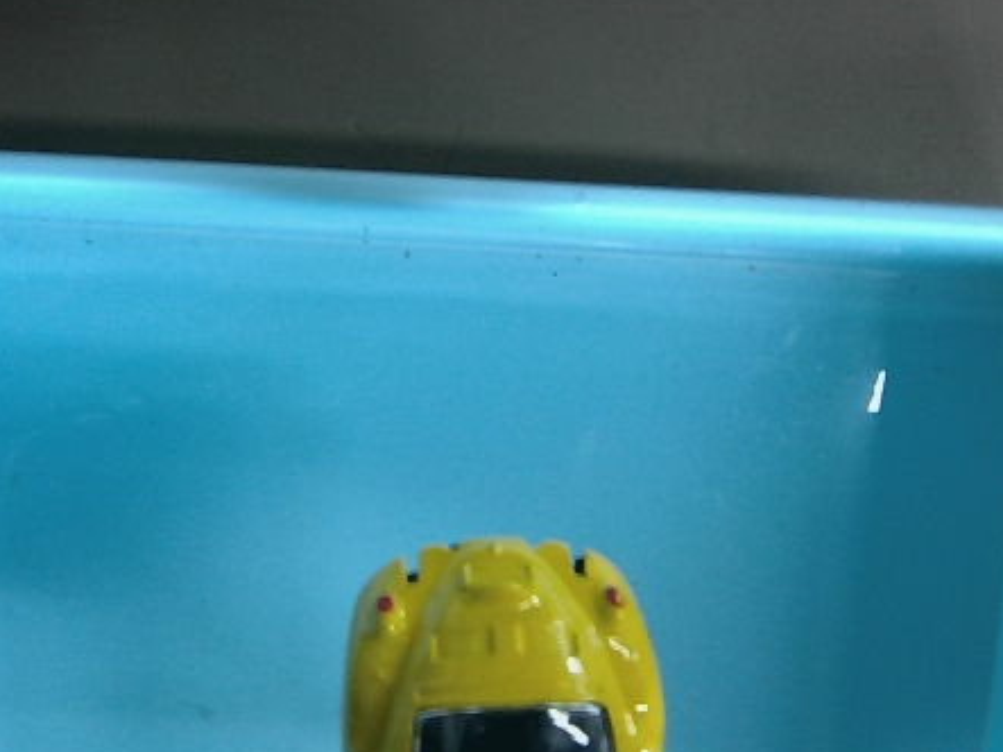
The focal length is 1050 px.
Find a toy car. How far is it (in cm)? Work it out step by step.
Position in the image: (506, 694)
Edge pixels: (345, 723), (664, 723)
Span in pixels = 664 - 345 = 319 px
Actual span ≈ 4.5 cm
Depth = focal length * actual span / span in pixels = 1050 * 4.5 / 319 = 14.8 cm
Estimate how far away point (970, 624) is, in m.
0.26
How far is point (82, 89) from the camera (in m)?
0.25
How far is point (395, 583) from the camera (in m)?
0.16
